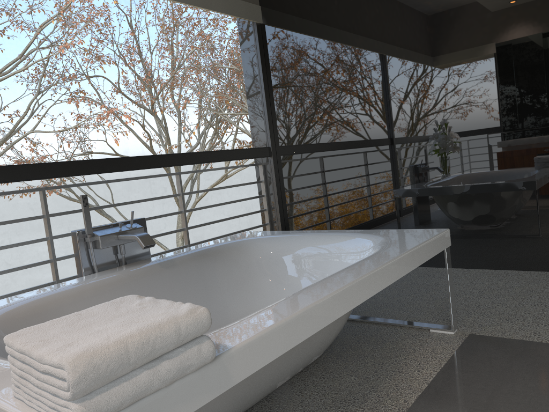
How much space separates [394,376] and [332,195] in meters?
2.25

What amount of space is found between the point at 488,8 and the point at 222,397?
297 centimetres

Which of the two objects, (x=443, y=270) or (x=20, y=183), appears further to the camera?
(x=20, y=183)

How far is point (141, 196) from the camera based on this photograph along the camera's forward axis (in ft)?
15.5

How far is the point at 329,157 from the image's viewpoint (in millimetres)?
4018

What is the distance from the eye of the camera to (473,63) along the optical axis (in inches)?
127

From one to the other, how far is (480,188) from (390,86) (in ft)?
3.30

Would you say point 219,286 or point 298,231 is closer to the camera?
point 219,286

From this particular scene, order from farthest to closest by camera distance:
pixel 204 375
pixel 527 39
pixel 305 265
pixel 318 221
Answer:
pixel 318 221, pixel 527 39, pixel 305 265, pixel 204 375

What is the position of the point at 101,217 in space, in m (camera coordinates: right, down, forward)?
(-1.57, 0.15, 4.31)

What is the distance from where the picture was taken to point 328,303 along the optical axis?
4.67ft

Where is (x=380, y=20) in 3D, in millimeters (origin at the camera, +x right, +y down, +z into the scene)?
(800, -1363, 3592)

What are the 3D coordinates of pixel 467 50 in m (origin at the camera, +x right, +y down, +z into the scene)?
(1.32, -1.03, 3.25)

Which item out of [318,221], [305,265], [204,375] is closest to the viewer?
[204,375]

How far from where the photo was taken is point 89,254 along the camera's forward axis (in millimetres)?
2303

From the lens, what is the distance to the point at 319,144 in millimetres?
4062

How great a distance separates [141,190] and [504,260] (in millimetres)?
3250

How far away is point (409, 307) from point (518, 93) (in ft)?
5.18

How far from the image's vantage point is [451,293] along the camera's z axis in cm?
228

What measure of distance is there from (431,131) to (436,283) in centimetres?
110

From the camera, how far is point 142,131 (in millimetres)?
4899

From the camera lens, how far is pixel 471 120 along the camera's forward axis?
329cm

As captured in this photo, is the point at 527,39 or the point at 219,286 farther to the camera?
the point at 527,39
